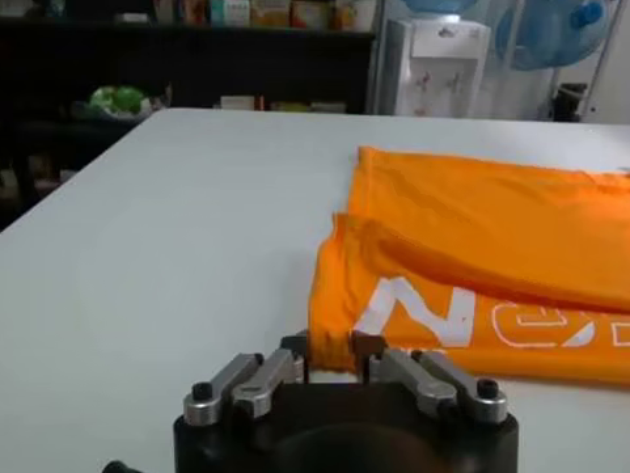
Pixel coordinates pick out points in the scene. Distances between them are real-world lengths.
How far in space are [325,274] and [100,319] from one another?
135mm

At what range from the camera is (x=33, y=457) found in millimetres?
169

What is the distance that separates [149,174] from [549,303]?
1.195 feet

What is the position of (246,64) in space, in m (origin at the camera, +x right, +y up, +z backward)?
(-0.283, 0.709, -1.791)

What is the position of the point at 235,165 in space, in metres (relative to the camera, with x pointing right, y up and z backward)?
(-0.086, 0.075, -0.461)

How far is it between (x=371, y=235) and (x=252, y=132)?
0.313 metres

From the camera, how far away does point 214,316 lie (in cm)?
25.0

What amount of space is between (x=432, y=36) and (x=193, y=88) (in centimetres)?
99.3

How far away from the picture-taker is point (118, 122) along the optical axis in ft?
5.464

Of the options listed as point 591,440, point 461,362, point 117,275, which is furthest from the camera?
point 117,275

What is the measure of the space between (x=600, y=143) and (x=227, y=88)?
60.76 inches

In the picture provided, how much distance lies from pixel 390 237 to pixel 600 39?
60.71 inches

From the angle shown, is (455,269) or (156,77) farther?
(156,77)

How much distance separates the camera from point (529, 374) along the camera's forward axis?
21.9cm

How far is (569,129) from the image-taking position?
64.1 centimetres

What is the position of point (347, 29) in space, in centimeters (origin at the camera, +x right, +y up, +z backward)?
(11.7, 74.4, -156.6)

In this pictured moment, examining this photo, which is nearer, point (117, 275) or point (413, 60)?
point (117, 275)

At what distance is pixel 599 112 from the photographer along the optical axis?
1948 millimetres

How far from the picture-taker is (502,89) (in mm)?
1873

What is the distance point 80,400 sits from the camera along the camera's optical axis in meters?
0.194

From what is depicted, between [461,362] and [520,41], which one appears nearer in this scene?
[461,362]

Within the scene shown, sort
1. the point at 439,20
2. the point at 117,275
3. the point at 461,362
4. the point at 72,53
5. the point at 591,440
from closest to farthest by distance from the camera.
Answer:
the point at 591,440, the point at 461,362, the point at 117,275, the point at 439,20, the point at 72,53

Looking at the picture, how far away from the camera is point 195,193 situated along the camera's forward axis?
397 mm
